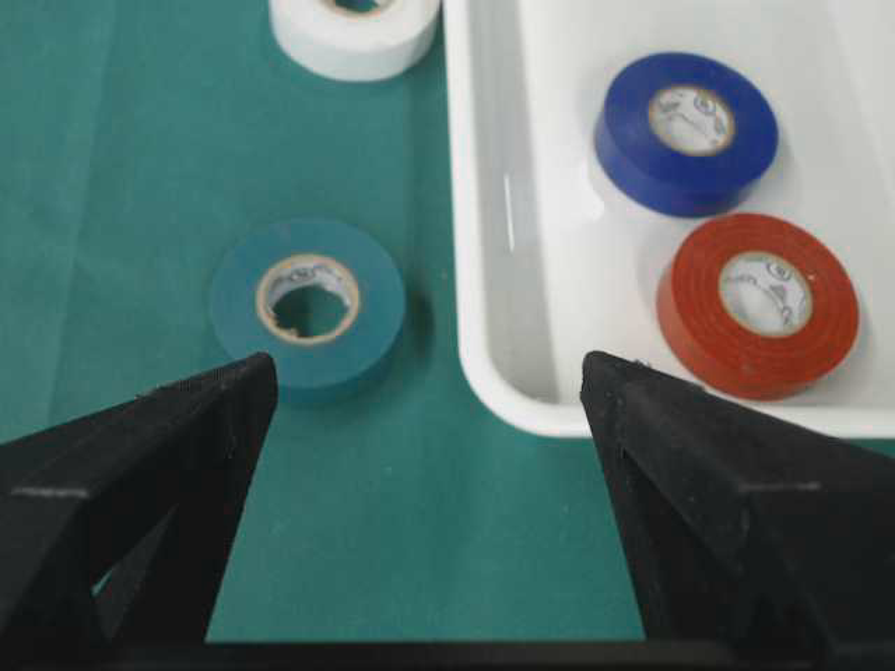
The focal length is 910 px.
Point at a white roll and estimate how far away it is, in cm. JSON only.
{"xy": [357, 25], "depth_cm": 38.8}
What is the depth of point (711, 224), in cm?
35.8
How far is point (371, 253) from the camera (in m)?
0.341
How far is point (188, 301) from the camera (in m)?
0.343
